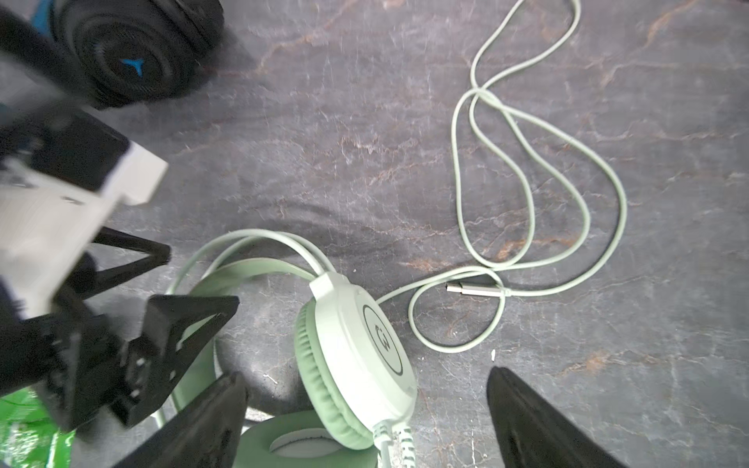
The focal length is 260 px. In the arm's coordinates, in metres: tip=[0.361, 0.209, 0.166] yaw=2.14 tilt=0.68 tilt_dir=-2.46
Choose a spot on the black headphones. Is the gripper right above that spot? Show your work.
Black headphones: at (136, 43)
Spot straight below the gripper: (372, 345)
Offset right in the picture ≈ -0.214 m
Offset up in the picture ≈ 0.238 m
Picture right, in the arm's axes = (cos(yaw), sin(yaw)) = (cos(2.14), sin(2.14)) = (-0.539, 0.842)
Picture up, in the arm's axes = (-sin(yaw), cos(yaw)) = (-0.842, -0.539)
Move = offset right × picture right + offset up × picture up = -0.214 × (-0.539, 0.842) + 0.238 × (-0.842, -0.539) = (-0.085, -0.308) m
Target = tip + move = (0.361, 0.209) + (-0.085, -0.308) = (0.276, -0.099) m
Length of the move = √((-0.085)² + (-0.308)²) = 0.320 m
Lined up (within 0.02 m)? 0.320 ≥ 0.02, so no
